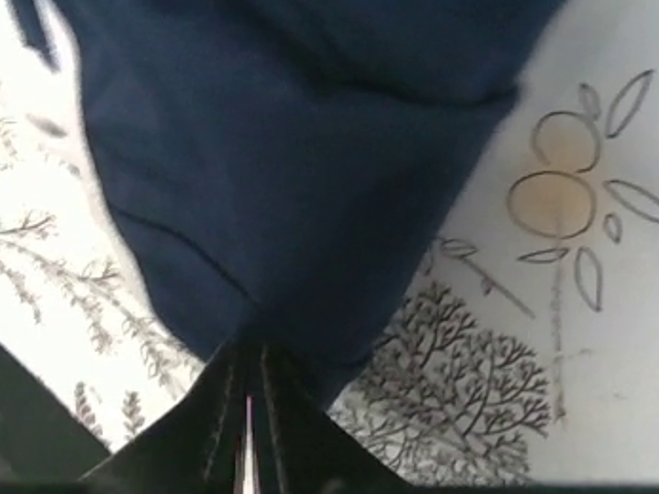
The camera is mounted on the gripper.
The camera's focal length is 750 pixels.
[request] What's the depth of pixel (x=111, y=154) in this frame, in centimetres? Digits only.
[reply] 16.0
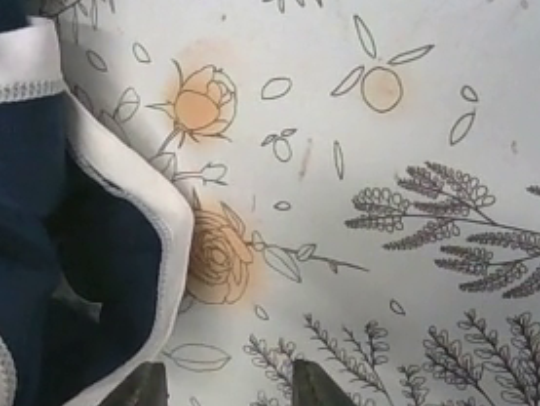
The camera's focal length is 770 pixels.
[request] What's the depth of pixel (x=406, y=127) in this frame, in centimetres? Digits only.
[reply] 16.3
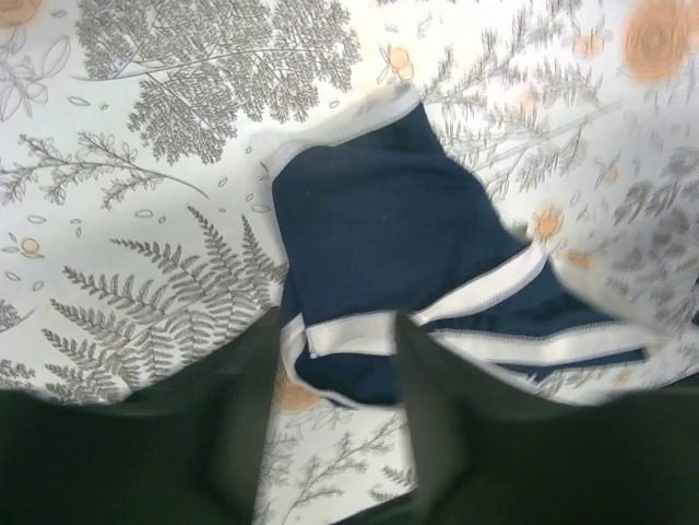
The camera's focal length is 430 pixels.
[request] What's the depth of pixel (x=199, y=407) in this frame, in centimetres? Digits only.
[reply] 6.7
